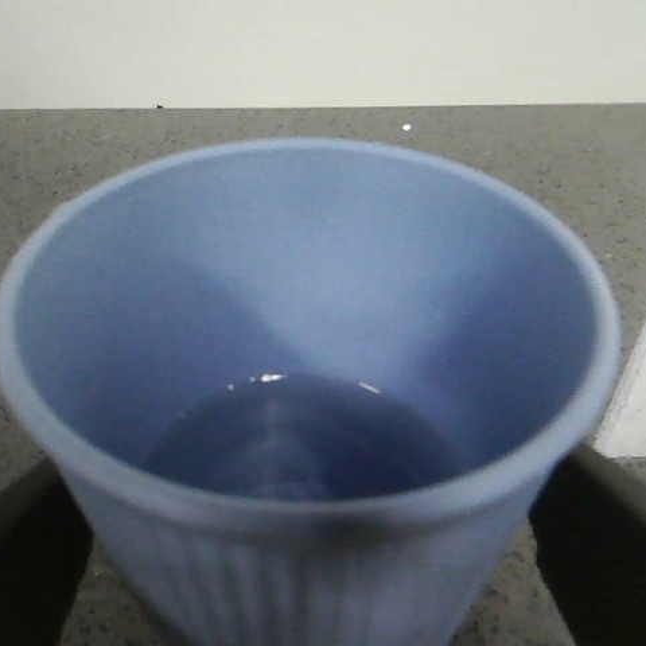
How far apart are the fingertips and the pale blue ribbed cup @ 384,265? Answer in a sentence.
The pale blue ribbed cup @ 384,265 sits 43 mm from the gripper's fingertips.
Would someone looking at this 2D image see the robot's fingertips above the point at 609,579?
Yes.
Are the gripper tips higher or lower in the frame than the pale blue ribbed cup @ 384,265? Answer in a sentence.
The gripper tips are lower in the frame.
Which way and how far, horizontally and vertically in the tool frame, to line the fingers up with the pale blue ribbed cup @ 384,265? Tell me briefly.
You'd move 13 mm right and 35 mm up.
